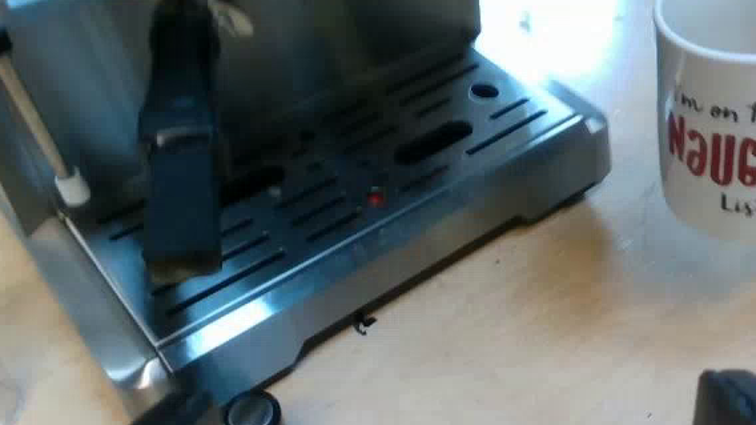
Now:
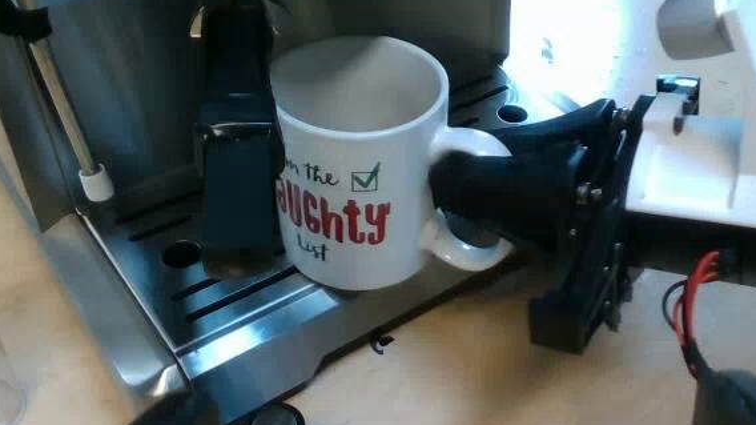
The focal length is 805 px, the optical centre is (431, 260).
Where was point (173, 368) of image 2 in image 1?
[155, 361]
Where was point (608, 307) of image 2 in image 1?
moved
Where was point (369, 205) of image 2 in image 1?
moved
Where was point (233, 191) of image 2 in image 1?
[177, 196]
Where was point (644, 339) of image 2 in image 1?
[623, 305]
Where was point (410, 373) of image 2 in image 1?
[393, 352]
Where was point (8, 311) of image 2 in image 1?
[3, 313]
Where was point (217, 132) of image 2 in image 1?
[159, 141]
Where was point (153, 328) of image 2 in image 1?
[135, 324]
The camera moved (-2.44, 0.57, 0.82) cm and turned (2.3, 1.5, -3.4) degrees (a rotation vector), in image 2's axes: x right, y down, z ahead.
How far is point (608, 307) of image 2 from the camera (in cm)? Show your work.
Match in image 1: it moved, so can't triangulate
Estimated depth ≈ 29.8 cm
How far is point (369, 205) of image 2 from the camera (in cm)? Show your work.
Match in image 1: it moved, so can't triangulate
Estimated depth ≈ 34.4 cm
